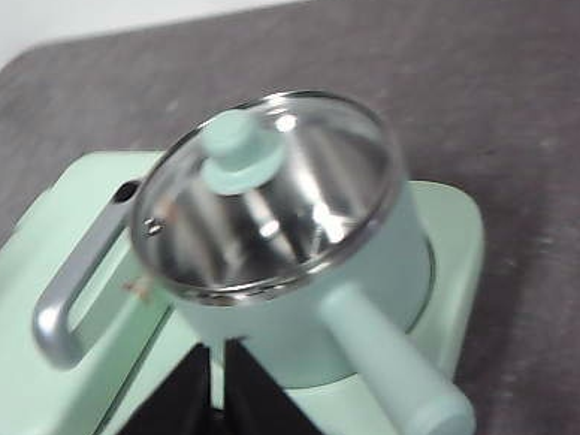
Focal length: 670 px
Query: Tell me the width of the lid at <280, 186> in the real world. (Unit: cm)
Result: 9.4
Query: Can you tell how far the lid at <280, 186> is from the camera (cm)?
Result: 34.8
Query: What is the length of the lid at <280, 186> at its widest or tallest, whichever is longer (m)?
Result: 0.147
